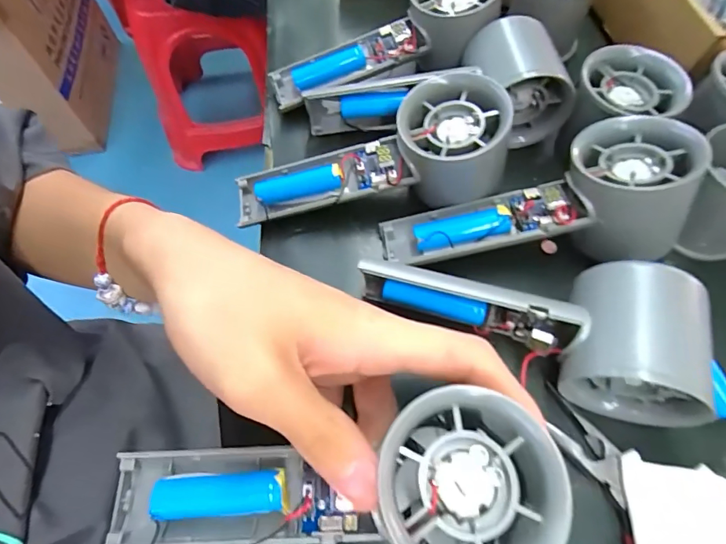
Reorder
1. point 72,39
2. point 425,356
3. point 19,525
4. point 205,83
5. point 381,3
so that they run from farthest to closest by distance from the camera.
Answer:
point 205,83, point 72,39, point 381,3, point 19,525, point 425,356

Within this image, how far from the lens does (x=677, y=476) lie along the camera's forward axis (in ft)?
0.633

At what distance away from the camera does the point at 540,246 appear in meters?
0.262

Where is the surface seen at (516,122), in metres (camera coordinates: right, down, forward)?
(0.097, -0.095, 0.283)

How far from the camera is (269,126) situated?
306 mm

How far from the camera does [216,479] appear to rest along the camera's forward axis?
18.1cm

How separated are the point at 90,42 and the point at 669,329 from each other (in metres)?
1.429

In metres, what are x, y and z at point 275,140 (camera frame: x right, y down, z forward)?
(-0.060, -0.091, 0.309)

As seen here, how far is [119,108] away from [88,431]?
1.506m

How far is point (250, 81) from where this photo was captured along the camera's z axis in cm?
126.2

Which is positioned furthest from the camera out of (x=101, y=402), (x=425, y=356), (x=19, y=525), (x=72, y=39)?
(x=72, y=39)

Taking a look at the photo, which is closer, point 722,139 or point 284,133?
point 722,139

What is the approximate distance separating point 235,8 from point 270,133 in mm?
552

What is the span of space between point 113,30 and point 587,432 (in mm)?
1606

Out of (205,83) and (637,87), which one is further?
(205,83)

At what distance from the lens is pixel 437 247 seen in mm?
241

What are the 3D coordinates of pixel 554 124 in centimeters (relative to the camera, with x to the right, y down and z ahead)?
(11.8, -9.1, 27.6)

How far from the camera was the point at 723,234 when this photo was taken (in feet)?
0.791

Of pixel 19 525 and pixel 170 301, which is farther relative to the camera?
pixel 19 525

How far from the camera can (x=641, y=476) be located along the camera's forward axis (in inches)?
7.81

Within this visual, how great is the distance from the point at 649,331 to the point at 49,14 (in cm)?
132.2

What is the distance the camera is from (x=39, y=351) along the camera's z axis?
0.966ft

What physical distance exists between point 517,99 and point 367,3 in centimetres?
18.8
